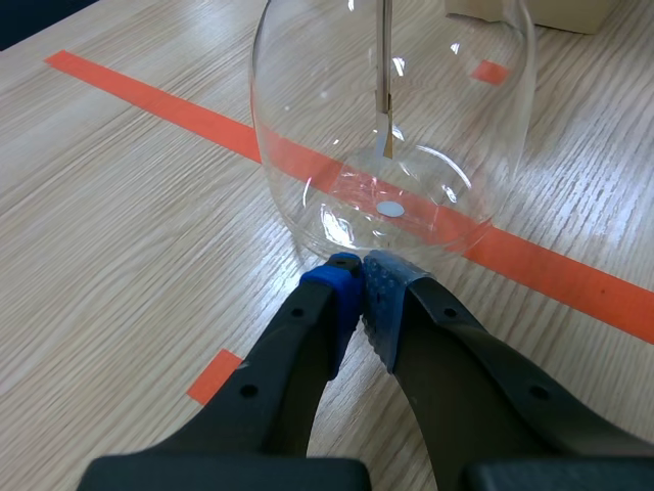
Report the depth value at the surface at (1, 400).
15.1 cm from the camera.
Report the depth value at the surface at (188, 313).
16.2 cm from the camera.
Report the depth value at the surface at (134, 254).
18.6 cm from the camera.
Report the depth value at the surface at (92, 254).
19.0 cm from the camera.
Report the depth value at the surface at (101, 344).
16.0 cm from the camera.
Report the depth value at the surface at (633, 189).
16.6 cm from the camera.
